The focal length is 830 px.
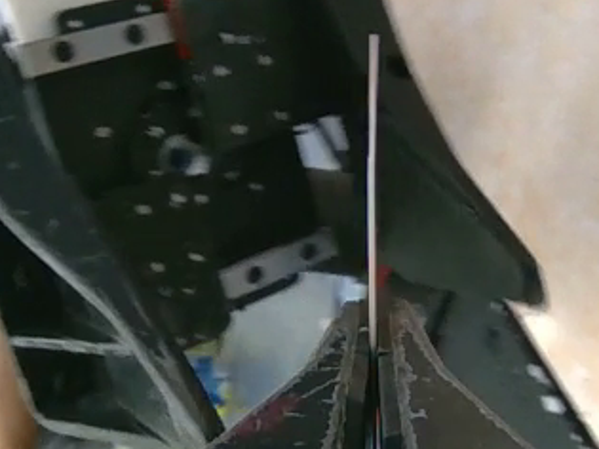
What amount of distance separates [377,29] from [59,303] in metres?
0.115

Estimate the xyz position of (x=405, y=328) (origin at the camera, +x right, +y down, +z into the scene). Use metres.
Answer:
(0.016, 0.016, 0.124)

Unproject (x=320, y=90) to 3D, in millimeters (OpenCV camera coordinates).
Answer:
(7, -41, 252)

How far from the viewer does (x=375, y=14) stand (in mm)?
241

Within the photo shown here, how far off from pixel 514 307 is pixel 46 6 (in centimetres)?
23.4

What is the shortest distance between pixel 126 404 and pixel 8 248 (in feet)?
0.161

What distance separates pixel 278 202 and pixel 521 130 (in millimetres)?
166

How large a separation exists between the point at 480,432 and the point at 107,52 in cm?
17.8

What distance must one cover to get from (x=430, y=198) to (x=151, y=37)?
0.092 meters

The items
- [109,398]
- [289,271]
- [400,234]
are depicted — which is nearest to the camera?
[109,398]

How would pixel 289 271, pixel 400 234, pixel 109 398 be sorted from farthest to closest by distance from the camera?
pixel 289 271 > pixel 400 234 > pixel 109 398

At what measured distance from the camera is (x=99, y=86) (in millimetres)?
232

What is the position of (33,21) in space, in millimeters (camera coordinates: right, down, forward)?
(-70, -54, 227)

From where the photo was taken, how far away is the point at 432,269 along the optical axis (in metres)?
0.231

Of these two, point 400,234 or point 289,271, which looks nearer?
point 400,234

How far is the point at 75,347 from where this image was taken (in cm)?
20.6

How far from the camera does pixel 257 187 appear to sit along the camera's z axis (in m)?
0.255

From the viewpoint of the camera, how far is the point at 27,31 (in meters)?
0.226

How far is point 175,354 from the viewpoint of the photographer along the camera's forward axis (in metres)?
0.175

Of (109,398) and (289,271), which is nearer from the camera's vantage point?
(109,398)

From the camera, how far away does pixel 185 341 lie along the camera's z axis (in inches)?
9.41

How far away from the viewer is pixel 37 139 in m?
0.201
